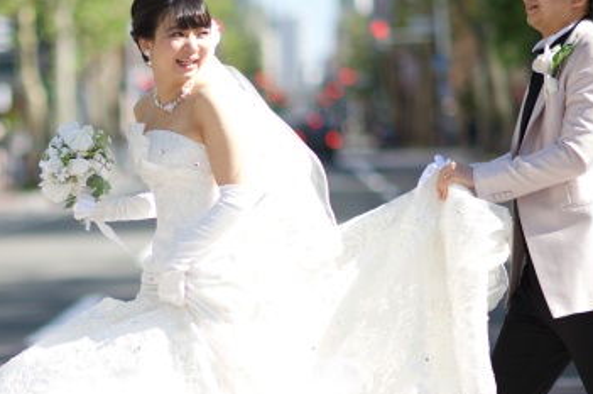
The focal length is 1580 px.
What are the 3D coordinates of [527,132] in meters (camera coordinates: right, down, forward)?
(0.73, -0.20, 5.10)

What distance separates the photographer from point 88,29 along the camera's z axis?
154 feet

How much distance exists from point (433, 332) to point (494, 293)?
24 cm

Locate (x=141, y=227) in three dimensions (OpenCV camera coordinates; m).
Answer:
(-2.63, 0.51, 26.67)

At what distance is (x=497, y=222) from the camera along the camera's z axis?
500 cm

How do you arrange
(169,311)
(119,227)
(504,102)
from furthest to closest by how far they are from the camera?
(504,102), (119,227), (169,311)

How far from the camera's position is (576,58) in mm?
4915

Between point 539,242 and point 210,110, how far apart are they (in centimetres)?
110

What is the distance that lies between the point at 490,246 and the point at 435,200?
23 centimetres

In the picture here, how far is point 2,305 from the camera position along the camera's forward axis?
47.4 feet

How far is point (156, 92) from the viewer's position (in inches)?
195

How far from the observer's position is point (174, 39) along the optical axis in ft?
15.7

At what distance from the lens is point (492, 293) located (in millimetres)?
5098

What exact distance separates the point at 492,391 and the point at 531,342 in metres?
0.27

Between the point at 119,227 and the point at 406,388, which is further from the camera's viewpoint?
the point at 119,227

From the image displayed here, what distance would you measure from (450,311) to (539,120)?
66 centimetres

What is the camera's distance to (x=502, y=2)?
49.7 meters

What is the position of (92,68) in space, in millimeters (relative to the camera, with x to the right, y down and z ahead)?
(-8236, -5189, 63499)

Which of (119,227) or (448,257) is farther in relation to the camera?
(119,227)

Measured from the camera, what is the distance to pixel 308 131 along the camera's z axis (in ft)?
190

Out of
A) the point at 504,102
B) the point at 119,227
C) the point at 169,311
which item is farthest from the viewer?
the point at 504,102

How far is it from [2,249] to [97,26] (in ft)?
83.8

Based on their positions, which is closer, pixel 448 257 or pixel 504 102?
pixel 448 257
